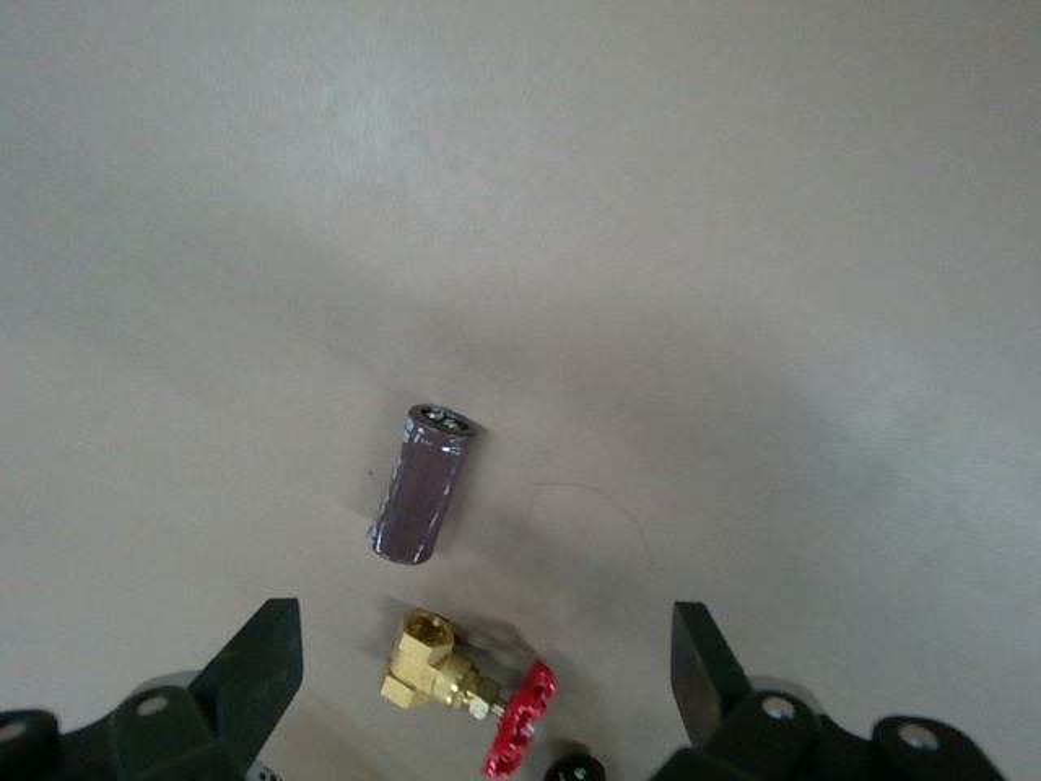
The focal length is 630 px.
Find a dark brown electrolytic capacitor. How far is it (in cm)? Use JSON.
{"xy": [439, 435], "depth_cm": 24.9}
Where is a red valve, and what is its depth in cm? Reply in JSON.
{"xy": [526, 708], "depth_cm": 25.5}
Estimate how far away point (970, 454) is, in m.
0.27
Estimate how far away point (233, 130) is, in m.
0.26
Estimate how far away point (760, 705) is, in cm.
10.5
